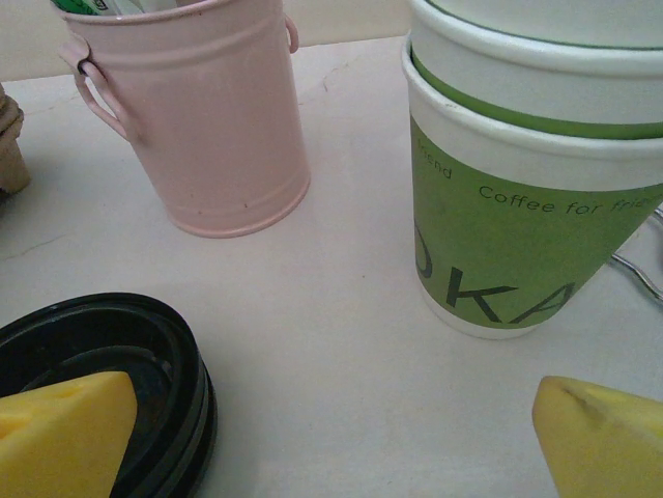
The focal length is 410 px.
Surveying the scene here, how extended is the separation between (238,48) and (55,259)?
0.159 m

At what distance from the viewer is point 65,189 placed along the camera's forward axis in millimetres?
267

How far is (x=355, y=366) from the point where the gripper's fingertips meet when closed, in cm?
7.9

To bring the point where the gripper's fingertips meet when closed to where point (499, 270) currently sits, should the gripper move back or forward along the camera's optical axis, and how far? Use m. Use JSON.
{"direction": "forward", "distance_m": 0.036}

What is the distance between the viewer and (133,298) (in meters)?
0.155

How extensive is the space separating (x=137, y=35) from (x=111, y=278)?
0.125m

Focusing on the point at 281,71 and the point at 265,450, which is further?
the point at 281,71

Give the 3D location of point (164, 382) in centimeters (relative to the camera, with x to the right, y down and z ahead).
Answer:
(-6.1, 4.9, 15.0)

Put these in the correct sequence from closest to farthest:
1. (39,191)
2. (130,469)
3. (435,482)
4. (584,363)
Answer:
(130,469), (435,482), (584,363), (39,191)

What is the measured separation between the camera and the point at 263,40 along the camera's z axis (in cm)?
16.7

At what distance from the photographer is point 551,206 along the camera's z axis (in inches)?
4.00

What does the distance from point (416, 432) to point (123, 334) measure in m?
0.118

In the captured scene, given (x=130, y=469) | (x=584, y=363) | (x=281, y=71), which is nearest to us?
(x=130, y=469)

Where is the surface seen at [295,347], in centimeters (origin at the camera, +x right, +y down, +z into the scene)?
(-1.5, 4.3, 17.9)

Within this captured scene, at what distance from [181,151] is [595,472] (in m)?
0.177

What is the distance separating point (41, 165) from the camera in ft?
0.942

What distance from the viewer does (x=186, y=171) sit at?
18.9 centimetres

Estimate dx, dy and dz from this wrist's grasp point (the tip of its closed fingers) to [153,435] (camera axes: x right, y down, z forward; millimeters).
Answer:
(-51, 19, 20)

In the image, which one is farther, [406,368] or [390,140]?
[390,140]

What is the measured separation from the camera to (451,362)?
6.62 inches

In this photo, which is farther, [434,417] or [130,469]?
[434,417]

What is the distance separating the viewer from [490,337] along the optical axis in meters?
0.170

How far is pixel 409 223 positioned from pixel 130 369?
149mm

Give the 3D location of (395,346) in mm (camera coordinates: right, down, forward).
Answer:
(28, 42, 175)

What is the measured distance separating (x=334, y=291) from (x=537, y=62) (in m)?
0.137

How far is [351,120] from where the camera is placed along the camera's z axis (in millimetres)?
289

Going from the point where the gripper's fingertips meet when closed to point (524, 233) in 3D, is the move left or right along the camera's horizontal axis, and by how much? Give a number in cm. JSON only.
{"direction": "right", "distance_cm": 5.3}
